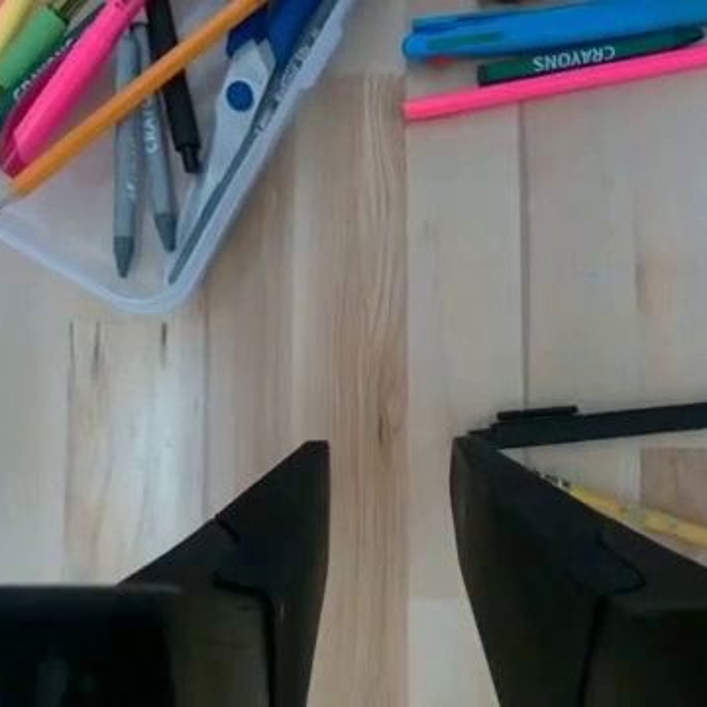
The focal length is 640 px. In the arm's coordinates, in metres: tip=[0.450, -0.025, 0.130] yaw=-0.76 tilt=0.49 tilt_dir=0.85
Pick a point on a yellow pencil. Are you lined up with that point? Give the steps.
Yellow pencil: pixel (706, 535)
Spot straight below the gripper: (372, 460)
Offset right in the picture ≈ 0.122 m
Offset up in the picture ≈ -0.028 m
Picture right, in the arm's axes = (cos(yaw), sin(yaw)) = (cos(-0.76), sin(-0.76)) = (0.725, -0.689)
Picture up, in the arm's axes = (-sin(yaw), cos(yaw)) = (0.689, 0.725)
Move = offset right × picture right + offset up × picture up = 0.122 × (0.725, -0.689) + (-0.028) × (0.689, 0.725) = (0.069, -0.104) m
New position = tip + move = (0.450, -0.025) + (0.069, -0.104) = (0.519, -0.129) m
Distance to move = √(0.069² + (-0.104)²) = 0.125 m
Lined up (within 0.02 m)? 0.125 ≥ 0.02, so no
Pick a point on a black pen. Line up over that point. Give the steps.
Black pen: pixel (664, 417)
Spot straight below the gripper: (372, 460)
Offset right in the picture ≈ 0.107 m
Offset up in the picture ≈ 0.015 m
Picture right, in the arm's axes = (cos(yaw), sin(yaw)) = (cos(-0.76), sin(-0.76)) = (0.725, -0.689)
Picture up, in the arm's axes = (-sin(yaw), cos(yaw)) = (0.689, 0.725)
Move = offset right × picture right + offset up × picture up = 0.107 × (0.725, -0.689) + 0.015 × (0.689, 0.725) = (0.088, -0.063) m
New position = tip + move = (0.450, -0.025) + (0.088, -0.063) = (0.538, -0.088) m
Distance to move = √(0.088² + (-0.063)²) = 0.108 m
Lined up before the move (within 0.02 m)? 0.108 ≥ 0.02, so no
